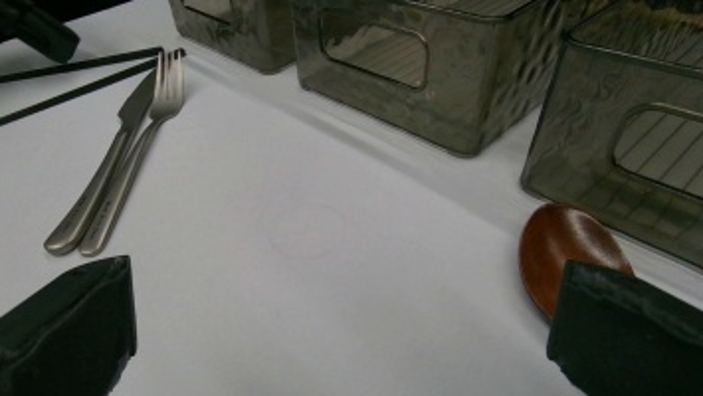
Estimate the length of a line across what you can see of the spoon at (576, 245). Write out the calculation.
Real size ≈ 4.0 cm
Edges: (523, 276), (606, 229)
Apparent size = sqrt((606 - 523)^2 + (276 - 229)^2) = 95 px
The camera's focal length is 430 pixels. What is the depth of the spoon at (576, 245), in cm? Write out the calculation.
Distance = focal length * real size / apparent size = 430 * 4.0 / 95 = 18.1 cm
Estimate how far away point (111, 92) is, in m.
0.360
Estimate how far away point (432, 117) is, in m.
0.244
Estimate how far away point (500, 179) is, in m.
0.228
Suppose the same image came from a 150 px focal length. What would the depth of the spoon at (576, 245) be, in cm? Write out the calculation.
Distance = focal length * real size / apparent size = 150 * 4.0 / 95 = 6.3 cm
